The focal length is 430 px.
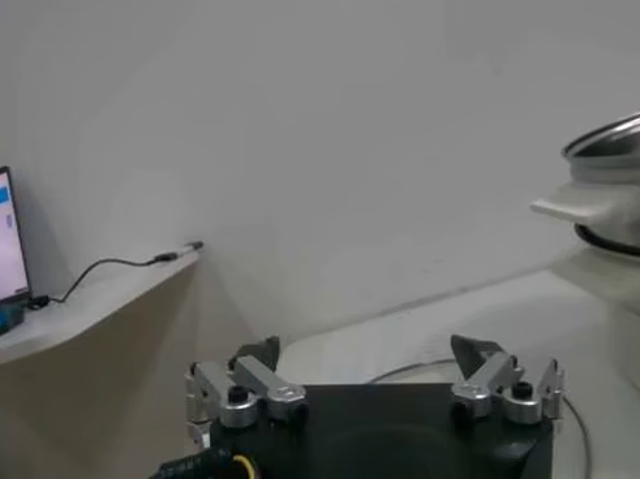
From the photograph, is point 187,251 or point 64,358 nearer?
point 187,251

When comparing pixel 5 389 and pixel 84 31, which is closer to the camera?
pixel 84 31

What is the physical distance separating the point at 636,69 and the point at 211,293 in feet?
2.493

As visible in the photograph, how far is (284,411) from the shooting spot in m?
0.158

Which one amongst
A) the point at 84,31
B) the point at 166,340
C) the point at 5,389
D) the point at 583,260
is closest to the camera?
the point at 583,260

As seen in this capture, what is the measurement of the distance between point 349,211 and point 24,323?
476 millimetres

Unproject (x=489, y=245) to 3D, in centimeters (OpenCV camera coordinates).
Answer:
(27.7, 1.0, 68.3)

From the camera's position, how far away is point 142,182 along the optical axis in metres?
0.752

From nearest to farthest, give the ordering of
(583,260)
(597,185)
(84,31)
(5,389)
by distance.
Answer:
(597,185)
(583,260)
(84,31)
(5,389)

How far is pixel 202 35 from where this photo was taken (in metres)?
0.679

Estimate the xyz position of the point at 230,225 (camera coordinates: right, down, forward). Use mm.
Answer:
(-153, -23, 745)

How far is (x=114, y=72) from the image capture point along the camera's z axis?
715mm

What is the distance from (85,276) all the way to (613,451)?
0.816 metres

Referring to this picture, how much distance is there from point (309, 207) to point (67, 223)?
0.447m

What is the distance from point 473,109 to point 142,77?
1.737 feet

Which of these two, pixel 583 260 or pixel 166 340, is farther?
pixel 166 340

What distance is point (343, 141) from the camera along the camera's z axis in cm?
68.1

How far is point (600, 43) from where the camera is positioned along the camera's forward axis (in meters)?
0.590

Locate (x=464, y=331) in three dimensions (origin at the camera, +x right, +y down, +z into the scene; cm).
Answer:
(20.0, 12.7, 57.8)

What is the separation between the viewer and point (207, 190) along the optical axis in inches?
29.00

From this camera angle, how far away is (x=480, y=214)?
67.3 centimetres

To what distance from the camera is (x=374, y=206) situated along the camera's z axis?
2.286 feet

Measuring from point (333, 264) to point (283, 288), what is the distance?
99 millimetres
